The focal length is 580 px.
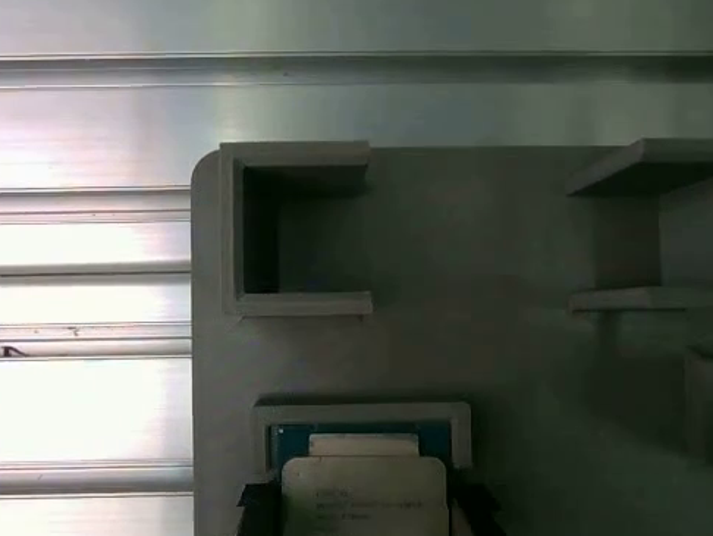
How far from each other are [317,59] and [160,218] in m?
0.067

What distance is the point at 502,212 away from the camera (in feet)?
0.552

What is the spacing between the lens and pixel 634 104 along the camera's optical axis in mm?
179

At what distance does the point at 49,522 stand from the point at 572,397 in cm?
15.5

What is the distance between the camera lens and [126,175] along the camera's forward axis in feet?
0.553

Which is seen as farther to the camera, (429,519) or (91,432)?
(91,432)

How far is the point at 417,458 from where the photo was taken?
0.145 metres

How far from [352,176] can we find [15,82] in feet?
0.364

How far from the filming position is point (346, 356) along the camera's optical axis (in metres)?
0.163

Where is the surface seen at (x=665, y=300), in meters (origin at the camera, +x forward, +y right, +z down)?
(0.132, 0.069, 0.007)

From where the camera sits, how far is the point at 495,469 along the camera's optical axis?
0.164m

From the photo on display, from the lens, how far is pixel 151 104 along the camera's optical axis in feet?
0.557

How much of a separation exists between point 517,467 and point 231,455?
81 millimetres

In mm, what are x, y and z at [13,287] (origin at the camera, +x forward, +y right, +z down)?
(165, -101, 6)

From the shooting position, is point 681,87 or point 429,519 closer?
point 429,519

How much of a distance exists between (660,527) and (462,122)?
13.1cm

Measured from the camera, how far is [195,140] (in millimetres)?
170

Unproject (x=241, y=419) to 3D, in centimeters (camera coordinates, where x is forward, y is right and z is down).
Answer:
(15.9, -3.2, 4.2)

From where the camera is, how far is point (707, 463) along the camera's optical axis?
0.168 metres

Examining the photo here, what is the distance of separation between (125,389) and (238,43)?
0.353 ft
